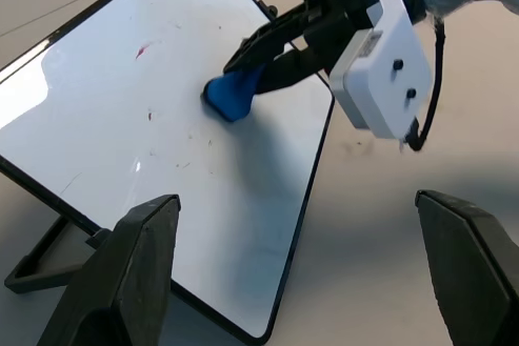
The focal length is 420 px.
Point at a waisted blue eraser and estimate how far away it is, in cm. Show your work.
Pixel: (228, 94)
Opposite edges: (230, 73), (247, 114)
Apparent size = √((247 - 230)² + (114 - 73)²) = 44 px
Actual size ≈ 3.3 cm
Depth = focal length · actual size / apparent size = 420 · 3.3 / 44 = 31.5 cm
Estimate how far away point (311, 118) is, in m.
0.41
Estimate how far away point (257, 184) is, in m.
0.31
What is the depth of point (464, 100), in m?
0.48
